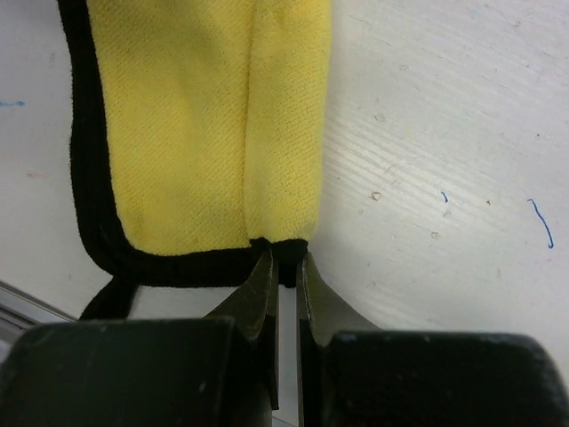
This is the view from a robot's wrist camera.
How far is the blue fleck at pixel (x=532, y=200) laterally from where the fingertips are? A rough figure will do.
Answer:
11 cm to the right
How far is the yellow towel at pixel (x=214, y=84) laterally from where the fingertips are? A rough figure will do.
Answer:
3 cm to the left
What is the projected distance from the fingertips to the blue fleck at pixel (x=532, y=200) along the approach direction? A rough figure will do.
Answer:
Approximately 2 cm
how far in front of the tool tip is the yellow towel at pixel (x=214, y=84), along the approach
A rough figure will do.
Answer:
Approximately 6 cm
